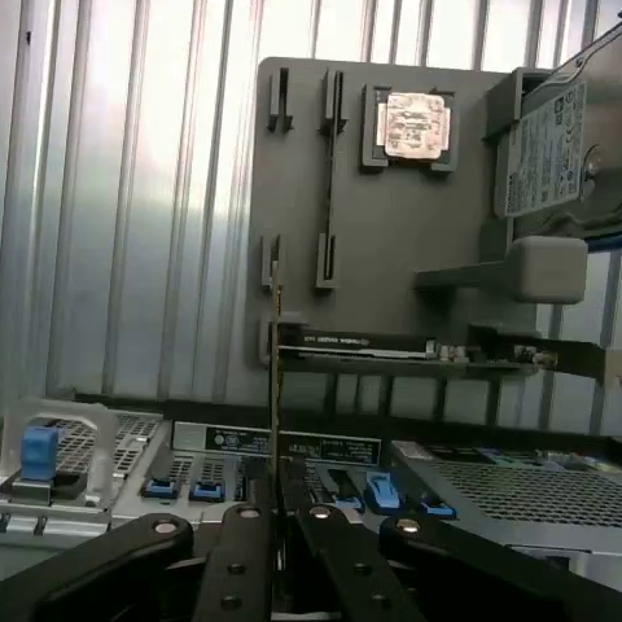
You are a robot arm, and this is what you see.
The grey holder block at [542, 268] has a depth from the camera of 0.22 m.
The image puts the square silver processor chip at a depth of 0.34 m.
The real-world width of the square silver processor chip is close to 0.04 m.
